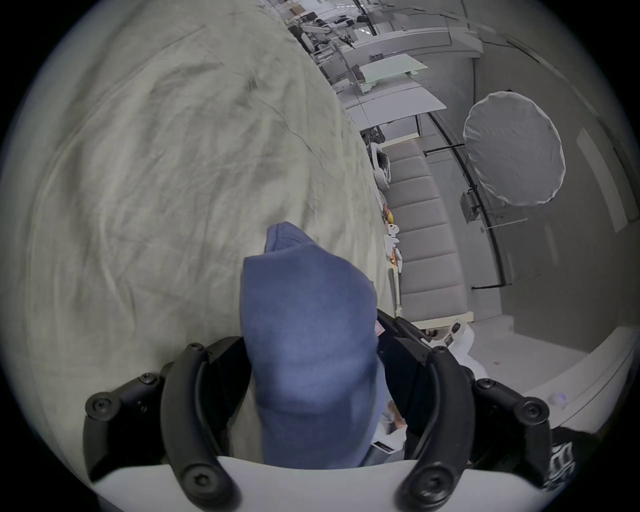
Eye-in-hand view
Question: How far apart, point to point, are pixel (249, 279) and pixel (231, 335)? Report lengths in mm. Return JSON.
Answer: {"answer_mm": 33}

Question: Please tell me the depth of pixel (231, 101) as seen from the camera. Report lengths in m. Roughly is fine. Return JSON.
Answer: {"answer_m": 0.10}

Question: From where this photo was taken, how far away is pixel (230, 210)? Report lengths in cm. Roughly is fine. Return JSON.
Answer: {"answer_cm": 10}

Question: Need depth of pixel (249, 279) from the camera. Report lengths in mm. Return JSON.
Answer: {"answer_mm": 104}

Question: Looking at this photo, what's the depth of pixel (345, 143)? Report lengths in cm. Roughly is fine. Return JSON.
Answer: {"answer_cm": 47}

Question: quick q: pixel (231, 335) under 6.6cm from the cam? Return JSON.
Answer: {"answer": false}

